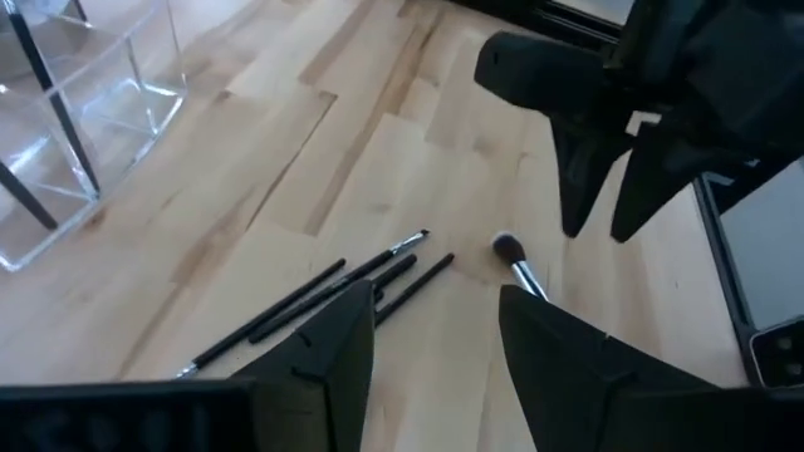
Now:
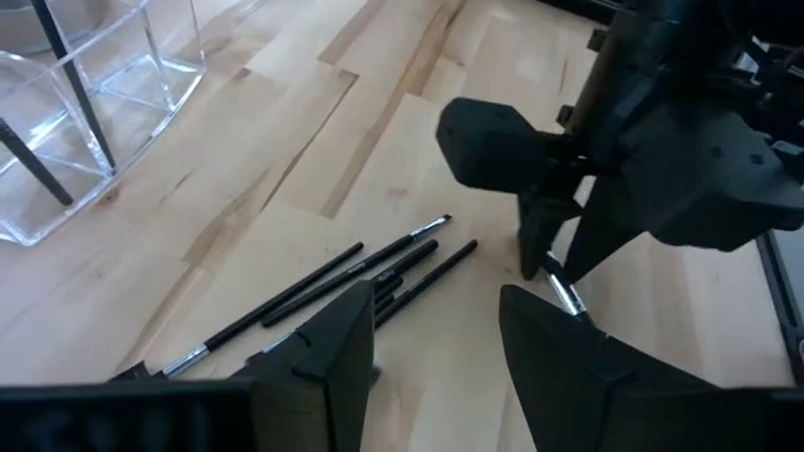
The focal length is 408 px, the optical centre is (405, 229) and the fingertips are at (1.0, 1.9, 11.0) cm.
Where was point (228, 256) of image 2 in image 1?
[214, 275]
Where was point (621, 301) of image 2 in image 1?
[589, 310]
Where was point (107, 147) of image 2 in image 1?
[91, 171]
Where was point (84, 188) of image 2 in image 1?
[69, 212]
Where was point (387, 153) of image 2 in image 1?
[367, 171]
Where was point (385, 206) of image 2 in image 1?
[366, 222]
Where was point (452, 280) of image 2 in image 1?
[430, 293]
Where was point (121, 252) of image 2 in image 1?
[107, 275]
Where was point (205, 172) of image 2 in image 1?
[190, 193]
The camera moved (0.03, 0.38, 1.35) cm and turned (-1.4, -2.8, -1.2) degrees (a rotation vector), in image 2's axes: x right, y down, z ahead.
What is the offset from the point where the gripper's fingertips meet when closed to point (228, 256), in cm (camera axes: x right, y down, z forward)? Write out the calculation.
In image 1: (214, 275)
Lens distortion: small
With the camera's turn undone = (214, 275) rotated by (1.4, 2.8, 1.2) degrees = (237, 260)
Disparity in x = 237 - 228 = 9 px, too small to triangulate
Depth by eye: about 23.7 cm
Right of the camera = (x - centre x) * depth / focal length = (228 - 405) * 23.7 / 408 = -10.3 cm
Down from the camera = (y - centre y) * depth / focal length = (256 - 229) * 23.7 / 408 = 1.6 cm
Offset = (right, down, depth) - fingertips = (-10.3, 1.6, 23.7) - (1.0, 1.9, 11.0) = (-11.3, -0.3, 12.7) cm
Between the fingers? no
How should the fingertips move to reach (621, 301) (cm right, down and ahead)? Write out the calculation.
In image 1: (589, 310)
Lens distortion: small
With the camera's turn undone = (589, 310) rotated by (1.4, 2.8, 1.2) degrees = (611, 306)
Disparity in x = 611 - 621 = -10 px
Pixels from centre = 611 - 405 = 206 px
Depth = (focal length * move right - pixels from centre * move ahead) / disparity = (408 * 0.03 - 206 * 1.35) / (-10) = (12.24 - 278.1) / (-10) = -265.86 / (-10) = 26.6 cm
Right of the camera = (x - centre x) * depth / focal length = (621 - 405) * 26.6 / 408 = 14.1 cm
Down from the camera = (y - centre y) * depth / focal length = (301 - 229) * 26.6 / 408 = 4.7 cm
Offset = (right, down, depth) - fingertips = (14.1, 4.7, 26.6) - (1.0, 1.9, 11.0) = (13.1, 2.8, 15.6) cm
Between the fingers? no
